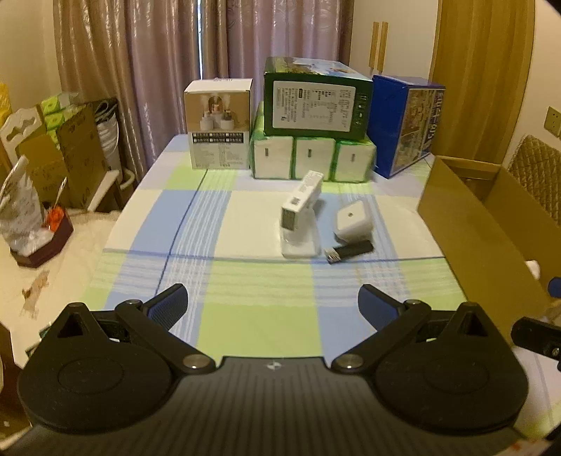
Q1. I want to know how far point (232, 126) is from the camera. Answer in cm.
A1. Approx. 50.1 centimeters.

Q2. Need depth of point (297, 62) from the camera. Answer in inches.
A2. Approx. 19.8 inches.

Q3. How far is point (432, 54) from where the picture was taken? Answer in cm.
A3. Approx. 54.1 centimeters.

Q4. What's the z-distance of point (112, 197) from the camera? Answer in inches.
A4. Approx. 46.9 inches.

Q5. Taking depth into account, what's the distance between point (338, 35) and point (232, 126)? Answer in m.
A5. Approx. 1.120 meters.

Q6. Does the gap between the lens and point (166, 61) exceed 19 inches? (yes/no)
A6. Yes.

